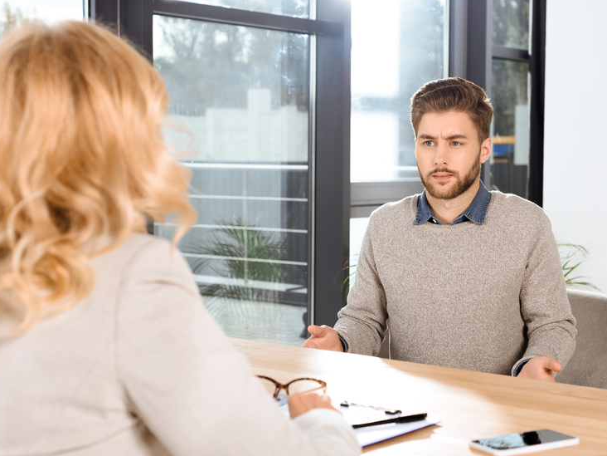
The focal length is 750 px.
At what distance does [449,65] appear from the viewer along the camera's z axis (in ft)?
13.5

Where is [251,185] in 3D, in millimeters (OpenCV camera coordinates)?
(-233, -191, 3389)

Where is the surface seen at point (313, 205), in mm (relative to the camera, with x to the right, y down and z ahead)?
(47, -108, 3603)

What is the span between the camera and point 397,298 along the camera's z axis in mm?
2263

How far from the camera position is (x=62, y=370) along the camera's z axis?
2.52 feet

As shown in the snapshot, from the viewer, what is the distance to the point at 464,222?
2261 mm

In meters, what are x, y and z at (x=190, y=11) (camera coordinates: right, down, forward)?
(-0.46, -0.87, 3.05)

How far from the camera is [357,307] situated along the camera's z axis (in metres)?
2.34

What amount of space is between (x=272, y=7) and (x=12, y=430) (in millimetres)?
2860

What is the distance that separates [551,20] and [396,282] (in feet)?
7.86

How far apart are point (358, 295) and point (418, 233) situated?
273 millimetres

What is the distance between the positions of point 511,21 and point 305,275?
1.96 meters

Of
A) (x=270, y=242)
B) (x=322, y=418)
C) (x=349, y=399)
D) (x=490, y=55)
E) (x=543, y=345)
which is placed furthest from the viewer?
(x=490, y=55)

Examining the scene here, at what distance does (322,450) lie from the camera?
887 mm

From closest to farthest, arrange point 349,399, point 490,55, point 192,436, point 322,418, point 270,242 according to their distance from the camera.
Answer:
point 192,436 → point 322,418 → point 349,399 → point 270,242 → point 490,55

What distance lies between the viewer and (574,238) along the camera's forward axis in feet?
12.7

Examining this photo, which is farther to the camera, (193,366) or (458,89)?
(458,89)

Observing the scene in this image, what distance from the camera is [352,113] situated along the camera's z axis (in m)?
3.73

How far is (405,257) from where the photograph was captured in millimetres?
2281

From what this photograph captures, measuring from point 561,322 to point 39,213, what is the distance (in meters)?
1.65

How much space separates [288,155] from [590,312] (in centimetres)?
174

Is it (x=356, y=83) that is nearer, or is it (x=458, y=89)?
(x=458, y=89)

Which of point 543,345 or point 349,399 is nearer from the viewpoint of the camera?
point 349,399
